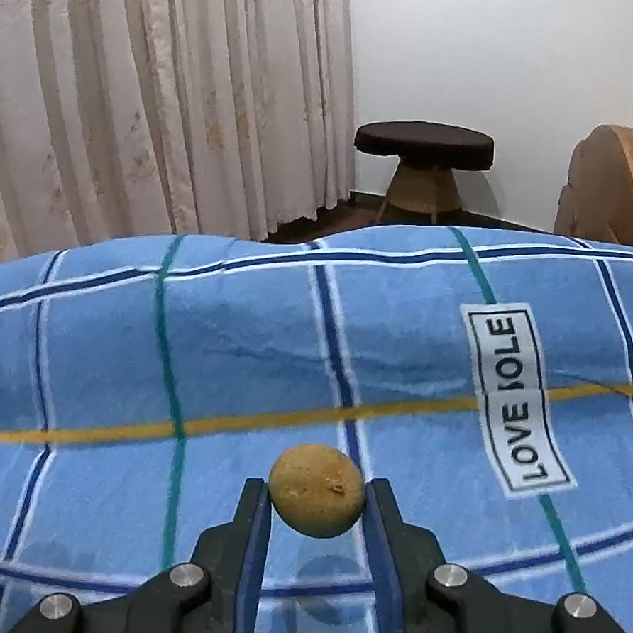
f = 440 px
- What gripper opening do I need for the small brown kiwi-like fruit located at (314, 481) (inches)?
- 1.0 inches
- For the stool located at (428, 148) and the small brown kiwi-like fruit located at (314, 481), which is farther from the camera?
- The stool
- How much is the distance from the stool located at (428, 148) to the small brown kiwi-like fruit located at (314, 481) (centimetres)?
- 175.0 centimetres
